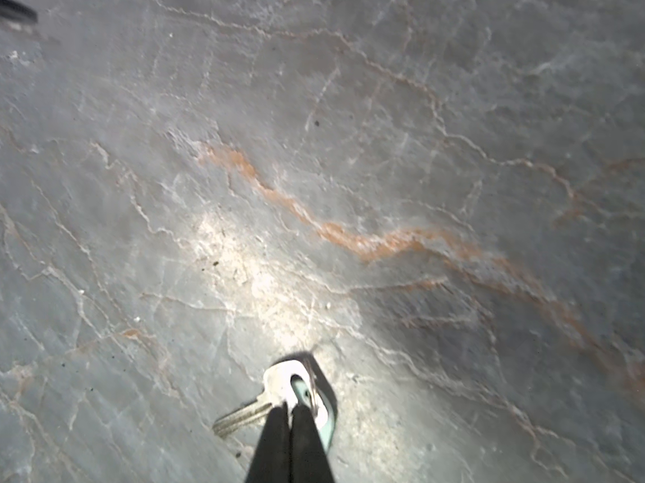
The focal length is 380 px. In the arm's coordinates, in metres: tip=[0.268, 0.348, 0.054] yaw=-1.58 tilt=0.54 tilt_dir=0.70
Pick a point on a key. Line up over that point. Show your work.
Key: at (279, 376)
Going straight down, the gripper lands at: (328, 355)
Gap right in the picture: about -0.019 m
Gap up in the picture: about -0.009 m
Picture right, in the arm's axes = (cos(yaw), sin(yaw)) = (cos(-1.58), sin(-1.58)) = (-0.009, -1.000)
Picture up, in the arm's axes = (-sin(yaw), cos(yaw)) = (1.000, -0.009)
Move = gap right * picture right + gap up * picture up = -0.019 * (-0.009, -1.000) + (-0.009) * (1.000, -0.009) = (-0.009, 0.019) m
Goal = tip + move = (0.268, 0.348) + (-0.009, 0.019) = (0.259, 0.367) m
Distance to move = sqrt((-0.009)^2 + 0.019^2) = 0.021 m
Lined up before moving (within 0.02 m)? 0.021 >= 0.02, so no
